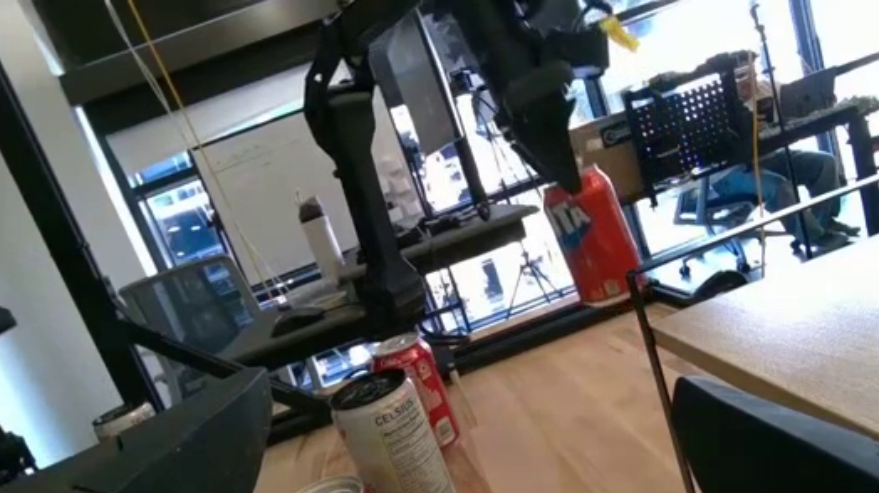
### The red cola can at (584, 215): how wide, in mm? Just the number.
60

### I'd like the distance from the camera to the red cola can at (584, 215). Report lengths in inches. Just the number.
19.2

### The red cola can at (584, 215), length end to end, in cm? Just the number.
10.3

